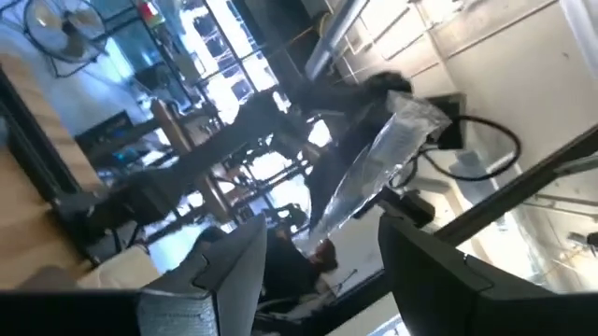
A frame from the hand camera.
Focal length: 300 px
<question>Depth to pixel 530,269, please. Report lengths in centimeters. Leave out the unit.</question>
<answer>287.7</answer>
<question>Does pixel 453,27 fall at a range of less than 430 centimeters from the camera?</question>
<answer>yes</answer>
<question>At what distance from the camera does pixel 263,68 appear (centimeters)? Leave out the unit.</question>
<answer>441.6</answer>
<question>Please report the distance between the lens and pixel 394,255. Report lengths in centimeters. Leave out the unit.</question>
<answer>9.2</answer>
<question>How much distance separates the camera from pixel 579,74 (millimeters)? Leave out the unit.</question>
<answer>1942</answer>
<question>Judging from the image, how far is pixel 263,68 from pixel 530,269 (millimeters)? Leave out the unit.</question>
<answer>3985</answer>
